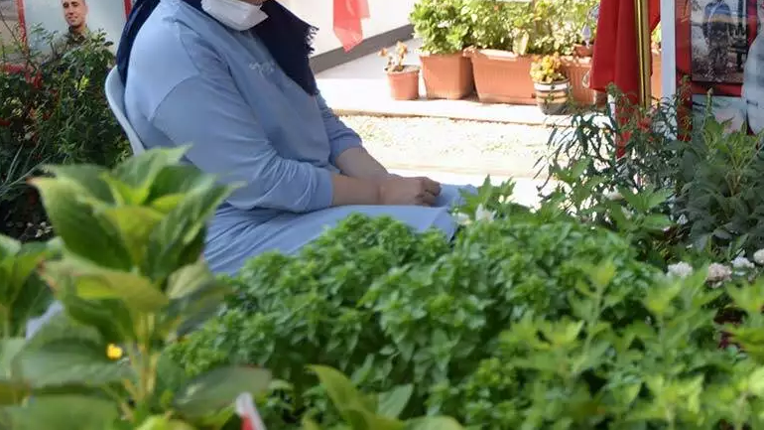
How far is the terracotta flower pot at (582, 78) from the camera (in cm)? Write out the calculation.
Edges: (576, 56), (584, 107)
Actual size ≈ 24.2 cm
Size in pixels = √((584 − 576)² + (107 − 56)²) = 52 px
Focal length ≈ 1380 px
Distance from the camera = focal length × actual size / size in pixels = 1380 × 24.2 / 52 = 642.2 cm
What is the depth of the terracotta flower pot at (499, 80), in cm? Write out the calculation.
Edges: (473, 78), (532, 78)
Actual size ≈ 28.0 cm
Size in pixels = 532 − 473 = 59 px
Distance from the camera = focal length × actual size / size in pixels = 1380 × 28.0 / 59 = 654.9 cm
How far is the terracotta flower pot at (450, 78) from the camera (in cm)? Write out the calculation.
Edges: (421, 75), (473, 75)
Actual size ≈ 25.4 cm
Size in pixels = 473 − 421 = 52 px
Distance from the camera = focal length × actual size / size in pixels = 1380 × 25.4 / 52 = 674.1 cm
